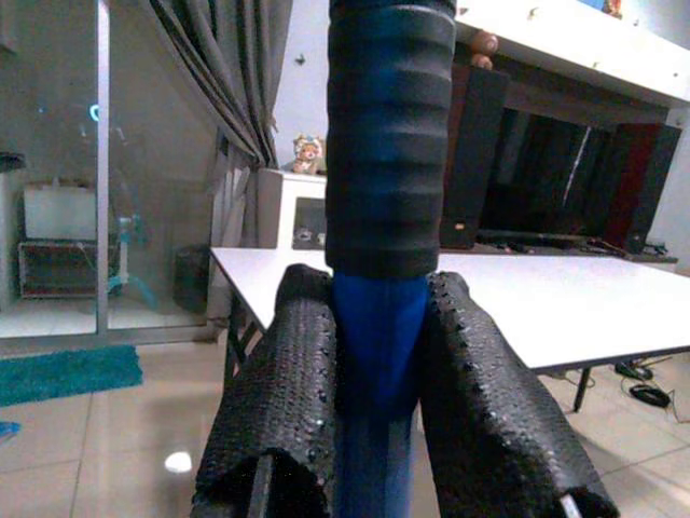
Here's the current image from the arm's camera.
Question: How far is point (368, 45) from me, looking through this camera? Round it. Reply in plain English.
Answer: Roughly 0.07 m.

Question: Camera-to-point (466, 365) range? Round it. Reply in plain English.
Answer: About 0.07 m from the camera.

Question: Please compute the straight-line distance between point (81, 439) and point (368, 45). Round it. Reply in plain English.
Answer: Roughly 1.48 m.

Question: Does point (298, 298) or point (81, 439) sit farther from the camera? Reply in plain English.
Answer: The farther one is point (81, 439).

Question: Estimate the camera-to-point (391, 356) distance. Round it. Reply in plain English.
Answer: Point (391, 356) sits about 0.08 m away.

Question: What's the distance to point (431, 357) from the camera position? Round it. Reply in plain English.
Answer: The camera is 0.08 m from point (431, 357).

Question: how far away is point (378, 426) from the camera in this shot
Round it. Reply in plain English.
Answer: Somewhere near 0.08 m.

